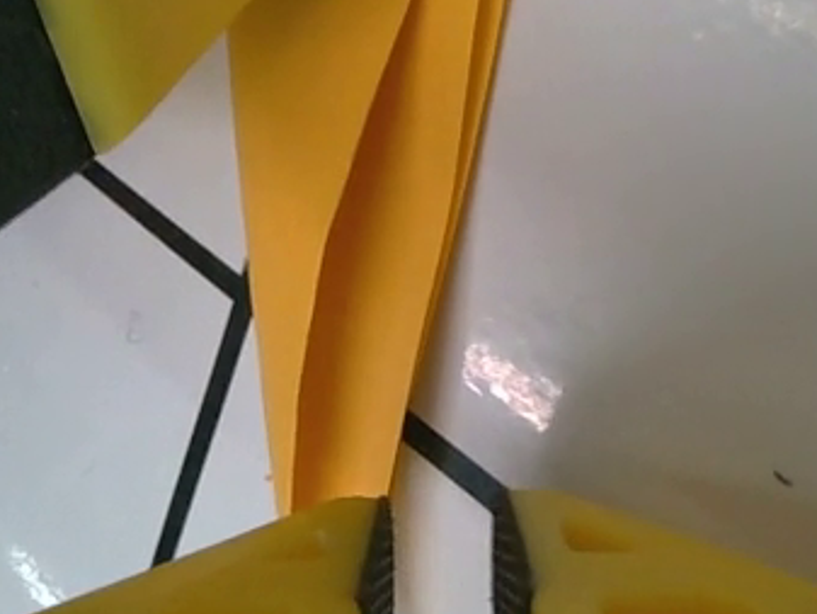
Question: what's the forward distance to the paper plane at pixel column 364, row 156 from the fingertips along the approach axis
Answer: 3.2 centimeters.

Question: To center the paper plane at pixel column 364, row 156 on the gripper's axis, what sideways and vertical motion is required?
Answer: Left by 0.9 centimeters, up by 2.7 centimeters.

